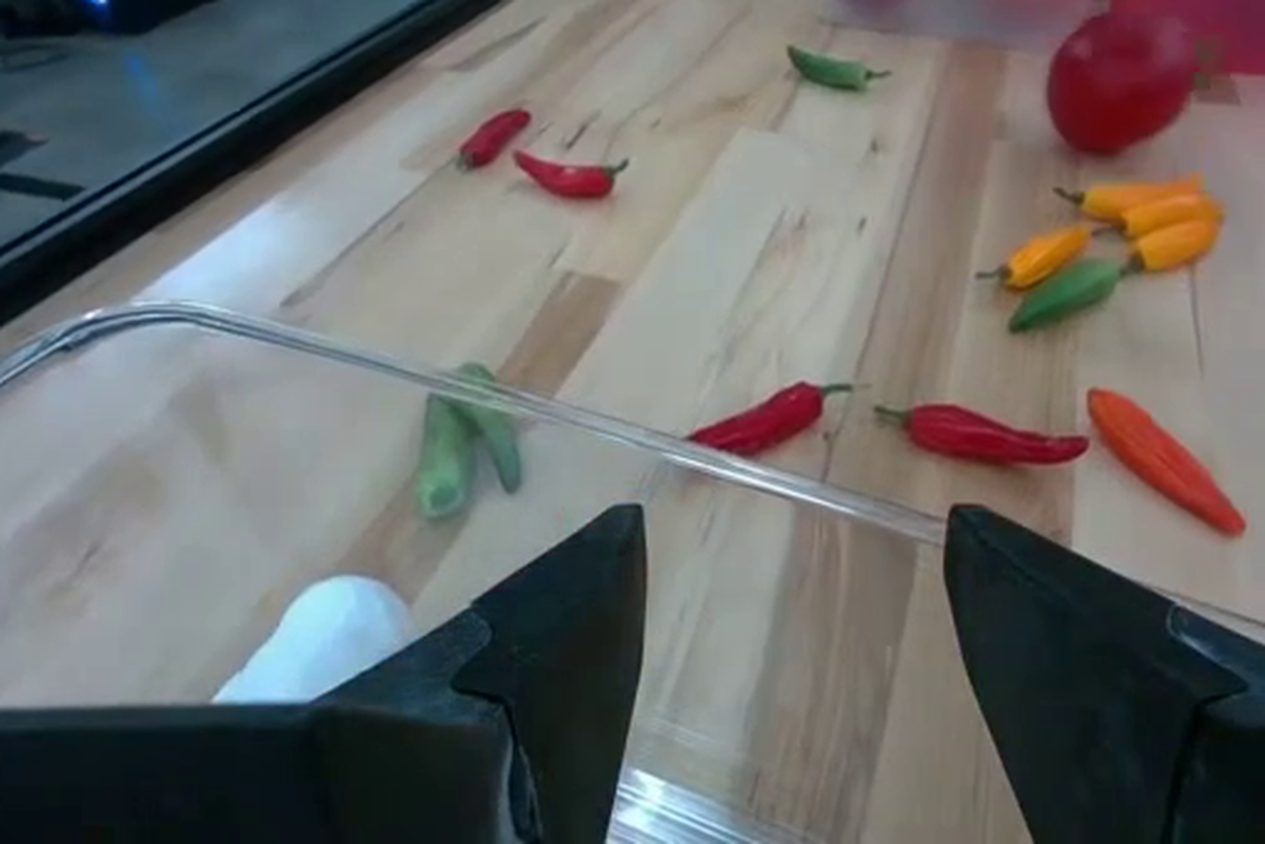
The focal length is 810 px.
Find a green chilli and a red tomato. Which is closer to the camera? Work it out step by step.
Green chilli: at (1080, 285), depth ≈ 30.9 cm
Red tomato: at (1125, 65), depth ≈ 36.6 cm
Compare the depths: 30.9 < 36.6
Closer to the camera: green chilli
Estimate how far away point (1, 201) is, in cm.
190.4
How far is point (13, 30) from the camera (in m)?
2.69
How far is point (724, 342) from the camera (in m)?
0.30
